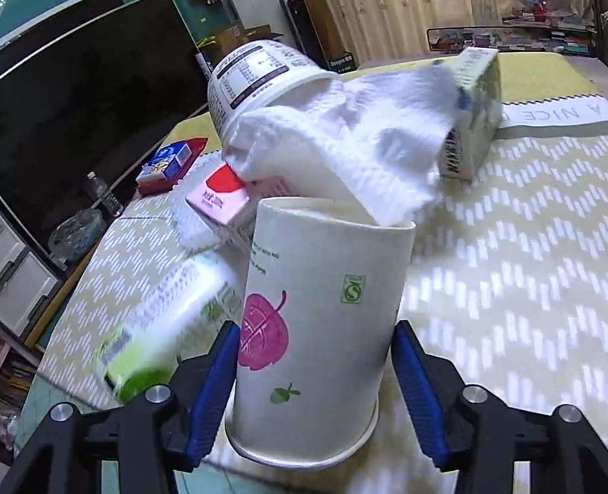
Question: What's the range from the camera to the paper cup @ <319, 342>? A rough figure will do.
Answer: 95 millimeters

Question: Find how much deeper the point at <98, 258> is than the point at <551, 390> in this image. A rough figure will do.
Answer: 237 millimeters

Question: What depth does the camera see the point at <92, 158> at? A rough figure will do.
Answer: 1397 millimeters

Question: Please determine how far apart the white paper towel @ <352, 150> and the paper cup @ <319, 342> are. A rough figure will do.
Answer: 97 millimeters

Question: Less than 300 millimeters between the lens and the white paper towel @ <352, 150>? (yes/no)
Answer: Yes

Question: is the point at <336, 278> nearer to camera compared to the point at <351, 46>
(yes/no)
Answer: Yes

Question: Estimate the camera's range to the point at <350, 329>. A rough figure will do.
Answer: 96 millimeters

